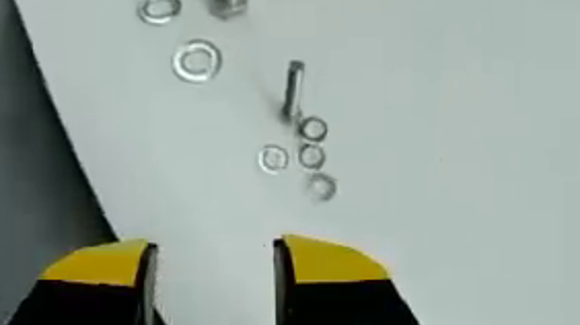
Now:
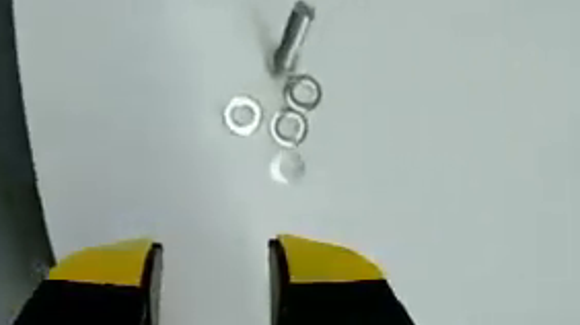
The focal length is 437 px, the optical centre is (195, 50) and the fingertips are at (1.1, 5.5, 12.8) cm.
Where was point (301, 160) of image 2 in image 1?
[326, 180]
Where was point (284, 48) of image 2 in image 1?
[289, 101]
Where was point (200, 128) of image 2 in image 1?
[242, 177]
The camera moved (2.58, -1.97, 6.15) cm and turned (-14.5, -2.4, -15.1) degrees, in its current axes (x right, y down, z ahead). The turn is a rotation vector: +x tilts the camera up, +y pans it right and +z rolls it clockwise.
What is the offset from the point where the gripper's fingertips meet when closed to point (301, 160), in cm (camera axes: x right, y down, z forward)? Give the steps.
In image 1: (326, 180)
Lens distortion: too large to triangulate
Estimated depth ≈ 20.8 cm
Right of the camera ≈ 5.2 cm
Down from the camera ≈ 5.5 cm
From the fingertips = (right, down, depth) - fingertips = (5.2, 5.5, 20.8) - (1.1, 5.5, 12.8) = (4.1, 0.0, 8.0) cm
Is that point where the fingertips would close? no
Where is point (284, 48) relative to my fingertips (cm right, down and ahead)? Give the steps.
In image 1: (289, 101)
Lens distortion: small
Without the rotation = (289, 101) rotated by (14.5, 2.4, 15.1) degrees = (306, 16)
Shift in y = 16 - 48 = -32 px
Pixels from centre = 16 - 50 = -34 px
Depth = (focal length * move down - pixels from centre * move ahead) / shift = (437 * (-1.97) - (-34) * 6.15) / (-32) = (-860.89 - (-209.1)) / (-32) = -651.79 / (-32) = 20.4 cm
Right of the camera = (x - centre x) * depth / focal length = (284 - 195) * 20.4 / 437 = 4.2 cm
Down from the camera = (y - centre y) * depth / focal length = (48 - 50) * 20.4 / 437 = -0.1 cm
From the fingertips = (right, down, depth) - fingertips = (4.2, -0.1, 20.4) - (1.1, 5.5, 12.8) = (3.1, -5.6, 7.6) cm
Is that point where the fingertips would close? no
